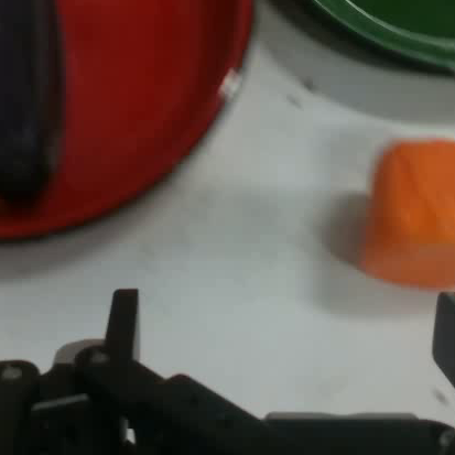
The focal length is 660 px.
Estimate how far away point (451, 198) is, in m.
0.26
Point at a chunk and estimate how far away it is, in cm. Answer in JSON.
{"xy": [431, 213], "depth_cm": 25.8}
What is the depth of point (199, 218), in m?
0.32
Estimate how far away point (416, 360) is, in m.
0.30
